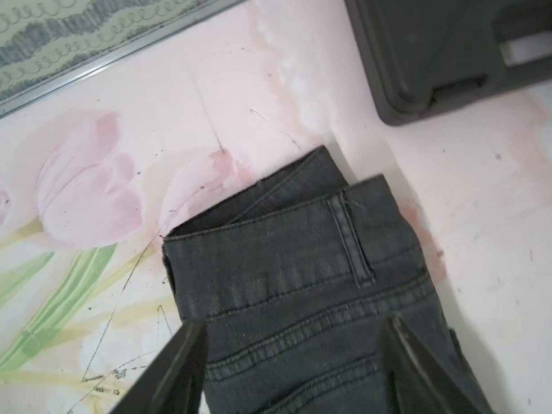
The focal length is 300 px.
The fabric @ [294, 266]: how far in front of the fingers, along the direction the hand points? [cm] Roughly is fine. Answer in a sentence.
Answer:
The fabric @ [294, 266] lies ahead of the gripper tips, along the gripper axis, by 10 cm.
